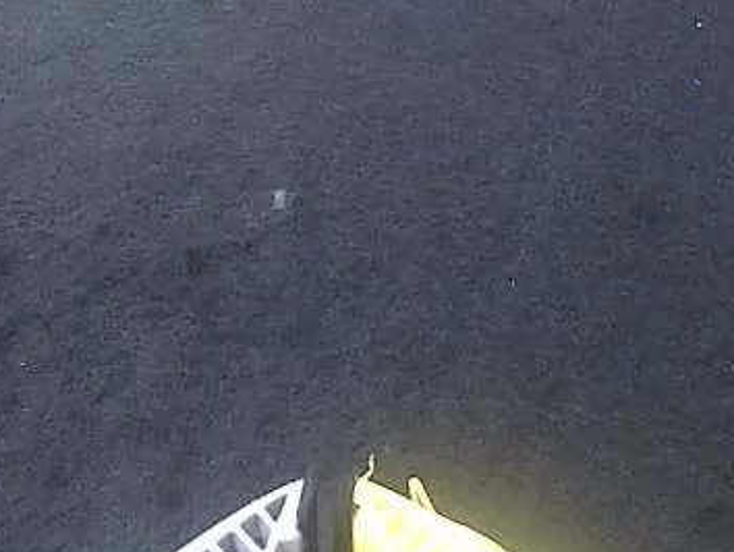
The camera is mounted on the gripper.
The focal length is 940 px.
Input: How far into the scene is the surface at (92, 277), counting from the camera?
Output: Estimated at 31.3 cm.
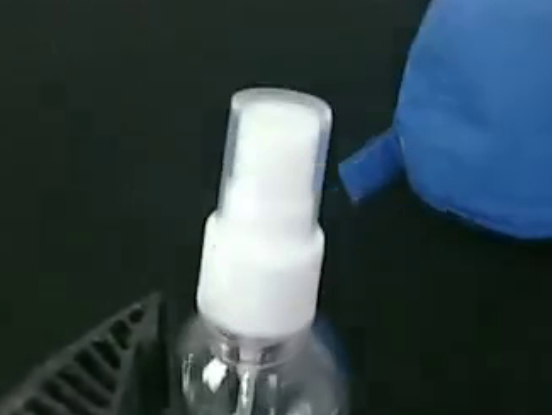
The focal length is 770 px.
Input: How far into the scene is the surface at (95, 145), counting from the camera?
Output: Estimated at 31.0 cm.
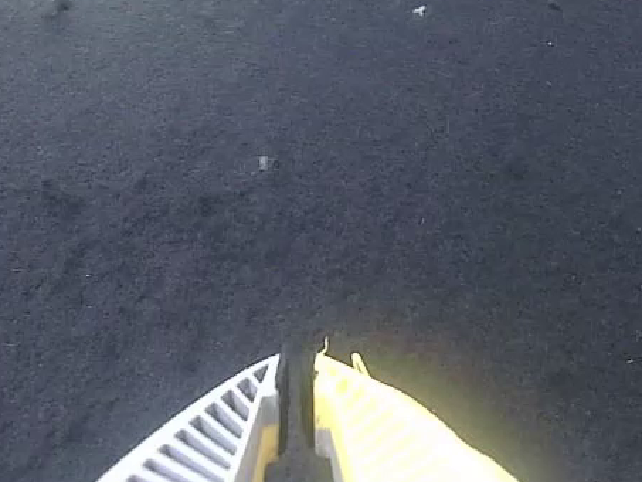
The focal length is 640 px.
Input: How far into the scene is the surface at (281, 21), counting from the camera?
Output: Estimated at 40.7 cm.
